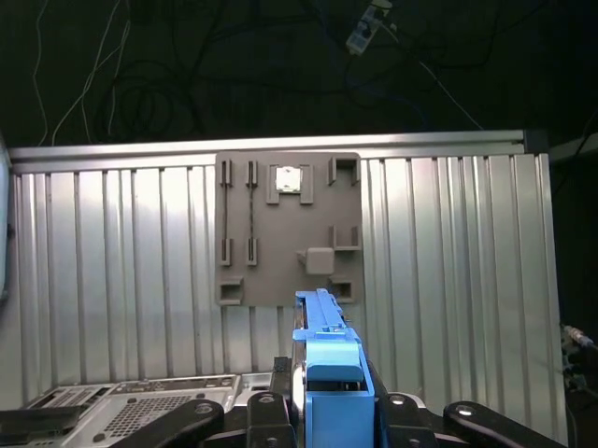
[request] What distance is the ribbed table @ x=113, y=281 from the camera at? Use a full sentence.
[reply] The camera is separated from the ribbed table @ x=113, y=281 by 20.4 in.
[request] distance the ribbed table @ x=113, y=281 and point x=461, y=150
Use a full sentence.
[reply] The actual distance between the ribbed table @ x=113, y=281 and point x=461, y=150 is close to 21.3 in.
[request] From the camera, how far is point x=323, y=224? Use a full sentence.
[reply] Measured from the camera, point x=323, y=224 is 20.8 in away.
[request] Please tell me the depth of point x=228, y=119 as seen from the camera. Use a full sentence.
[reply] The depth at point x=228, y=119 is 53.7 in.
[request] Measure how far point x=228, y=119 and point x=152, y=25 are from each other. Use a full sentence.
[reply] A string stretched from point x=228, y=119 to point x=152, y=25 would measure 18.0 in.
[request] Does point x=461, y=150 fall at a range of less than 48 in from the camera? True or false?
[reply] true
[request] Need depth of point x=152, y=25 from the camera. Use a full sentence.
[reply] The image puts point x=152, y=25 at a depth of 54.0 in.
